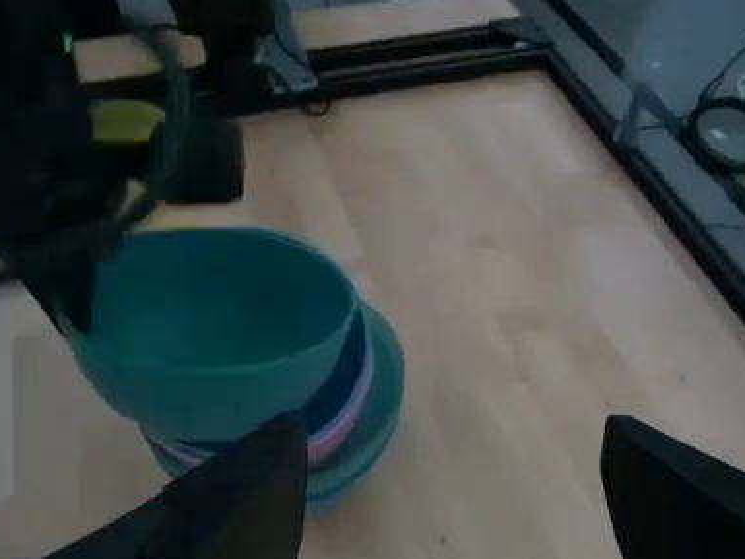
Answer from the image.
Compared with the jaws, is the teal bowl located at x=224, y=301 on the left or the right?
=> Left.
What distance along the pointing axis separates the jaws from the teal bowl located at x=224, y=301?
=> About 0.276 m.
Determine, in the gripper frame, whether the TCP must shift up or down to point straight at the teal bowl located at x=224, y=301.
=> Down.
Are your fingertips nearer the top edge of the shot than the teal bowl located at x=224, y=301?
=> No.
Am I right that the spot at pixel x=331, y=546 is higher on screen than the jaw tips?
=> No.
